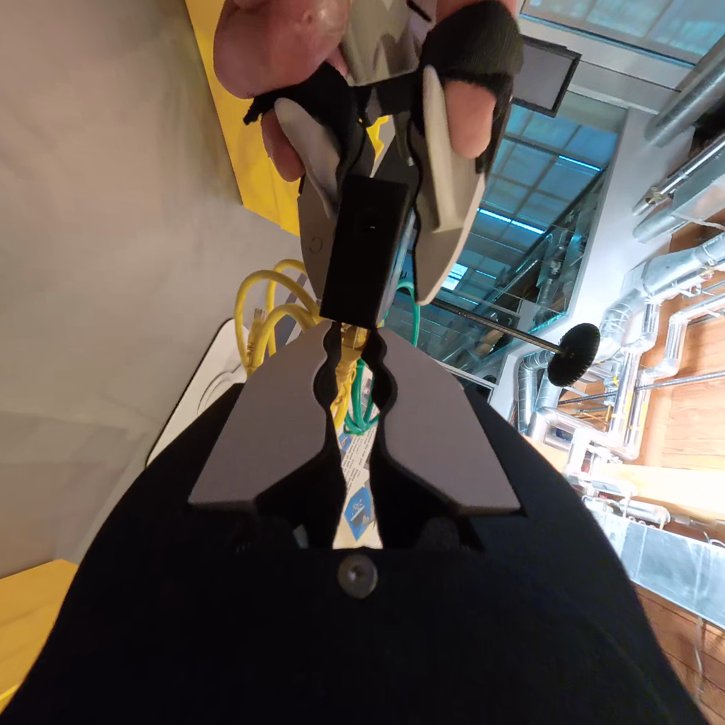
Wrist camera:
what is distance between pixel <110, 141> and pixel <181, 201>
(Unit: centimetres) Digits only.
7

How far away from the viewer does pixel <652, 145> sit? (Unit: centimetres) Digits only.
372

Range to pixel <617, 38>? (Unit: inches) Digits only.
142

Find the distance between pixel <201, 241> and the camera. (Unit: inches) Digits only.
13

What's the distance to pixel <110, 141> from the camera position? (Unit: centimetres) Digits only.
20

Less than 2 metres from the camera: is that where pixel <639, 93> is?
no

